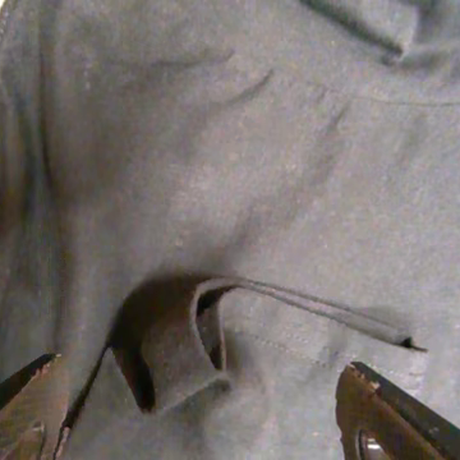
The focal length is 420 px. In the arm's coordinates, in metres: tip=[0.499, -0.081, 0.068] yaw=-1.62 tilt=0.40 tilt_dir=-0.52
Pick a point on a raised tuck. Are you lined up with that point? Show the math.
Raised tuck: at (173, 345)
Going straight down, the gripper lands at: (169, 296)
Gap right in the picture ≈ 0.000 m
Gap up in the picture ≈ -0.015 m
Picture right, in the arm's axes = (cos(yaw), sin(yaw)) = (cos(-1.62), sin(-1.62)) = (-0.049, -0.999)
Picture up, in the arm's axes = (-sin(yaw), cos(yaw)) = (0.999, -0.049)
Move = gap right × picture right + gap up × picture up = 0.000 × (-0.049, -0.999) + (-0.015) × (0.999, -0.049) = (-0.015, 0.001) m
Goal = tip + move = (0.499, -0.081) + (-0.015, 0.001) = (0.484, -0.080) m
Distance to move = √((-0.015)² + 0.001²) = 0.015 m
Lined up (within 0.02 m)? 0.015 < 0.02, so yes
